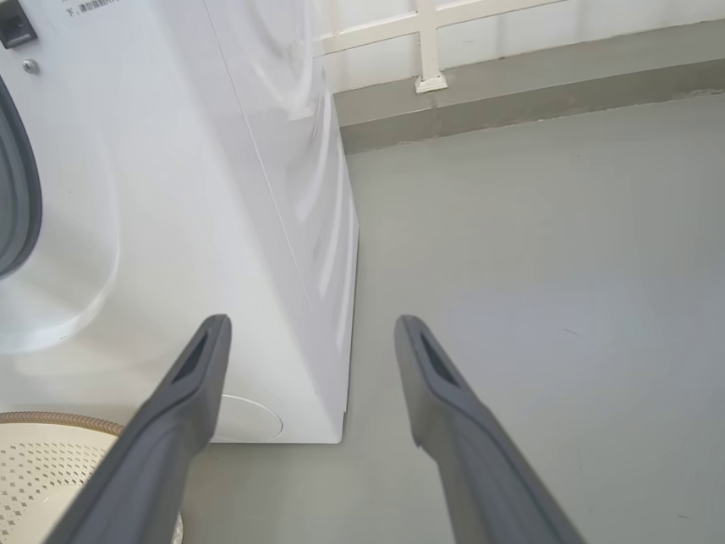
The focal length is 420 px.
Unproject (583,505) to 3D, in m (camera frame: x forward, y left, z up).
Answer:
(0.391, -0.190, -0.203)

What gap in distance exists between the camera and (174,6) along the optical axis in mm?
178

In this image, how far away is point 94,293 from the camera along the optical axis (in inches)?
12.10

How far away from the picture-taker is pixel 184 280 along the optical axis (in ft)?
0.927

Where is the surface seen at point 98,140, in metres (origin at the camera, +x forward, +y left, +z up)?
(0.214, 0.150, 0.076)

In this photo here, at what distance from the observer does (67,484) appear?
46.5 cm

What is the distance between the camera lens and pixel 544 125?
34.37 inches

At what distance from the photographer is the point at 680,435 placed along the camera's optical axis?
1.389 ft

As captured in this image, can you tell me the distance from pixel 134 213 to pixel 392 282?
0.436 meters

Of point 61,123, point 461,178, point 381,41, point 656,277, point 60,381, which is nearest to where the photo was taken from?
point 61,123

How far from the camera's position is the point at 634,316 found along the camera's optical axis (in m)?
0.525

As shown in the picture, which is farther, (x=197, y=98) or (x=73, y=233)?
(x=73, y=233)

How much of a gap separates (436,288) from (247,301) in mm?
366

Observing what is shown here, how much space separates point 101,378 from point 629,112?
0.989 m

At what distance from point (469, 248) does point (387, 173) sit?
282mm

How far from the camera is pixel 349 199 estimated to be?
0.646 metres

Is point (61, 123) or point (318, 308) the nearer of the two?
point (61, 123)

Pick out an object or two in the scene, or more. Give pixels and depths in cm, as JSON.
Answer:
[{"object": "white railing", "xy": [427, 23], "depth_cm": 87.3}]
